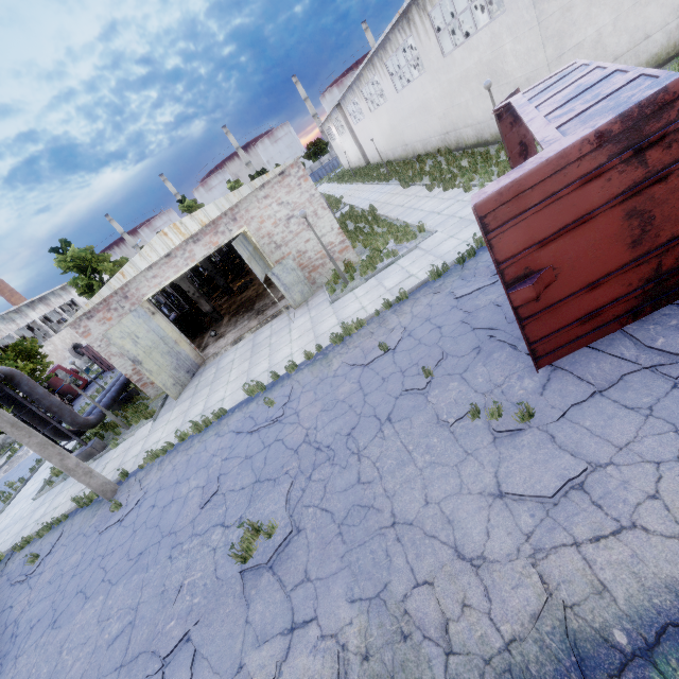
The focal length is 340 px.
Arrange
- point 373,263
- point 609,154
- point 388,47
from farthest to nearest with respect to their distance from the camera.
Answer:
1. point 388,47
2. point 373,263
3. point 609,154

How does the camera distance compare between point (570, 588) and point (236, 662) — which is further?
point (236, 662)

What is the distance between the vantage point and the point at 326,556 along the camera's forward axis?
5.31 m

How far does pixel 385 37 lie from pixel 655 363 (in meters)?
26.6

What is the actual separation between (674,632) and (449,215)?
1348 centimetres

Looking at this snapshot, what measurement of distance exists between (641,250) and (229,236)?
13796mm

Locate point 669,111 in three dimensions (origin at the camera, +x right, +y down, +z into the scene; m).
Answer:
(3.98, -2.74, 4.09)

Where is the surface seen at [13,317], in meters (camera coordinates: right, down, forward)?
(-36.04, -2.40, 37.50)

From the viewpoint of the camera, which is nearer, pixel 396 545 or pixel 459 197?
pixel 396 545

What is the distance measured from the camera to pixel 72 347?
4272 centimetres

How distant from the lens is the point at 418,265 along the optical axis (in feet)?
38.8

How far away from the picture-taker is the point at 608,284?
5094 mm

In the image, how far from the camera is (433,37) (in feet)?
58.8

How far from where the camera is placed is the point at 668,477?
148 inches

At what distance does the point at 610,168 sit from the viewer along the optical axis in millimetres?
4328

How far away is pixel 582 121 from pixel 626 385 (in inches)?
145

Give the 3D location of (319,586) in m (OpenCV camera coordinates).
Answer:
(-0.29, 3.64, 5.00)

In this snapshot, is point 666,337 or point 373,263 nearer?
point 666,337

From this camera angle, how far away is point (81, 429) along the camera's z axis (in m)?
15.3

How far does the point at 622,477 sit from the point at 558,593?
60.2 inches

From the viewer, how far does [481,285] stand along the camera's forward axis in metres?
8.57

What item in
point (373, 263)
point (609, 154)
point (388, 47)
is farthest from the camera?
point (388, 47)

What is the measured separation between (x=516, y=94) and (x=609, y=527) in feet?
31.7
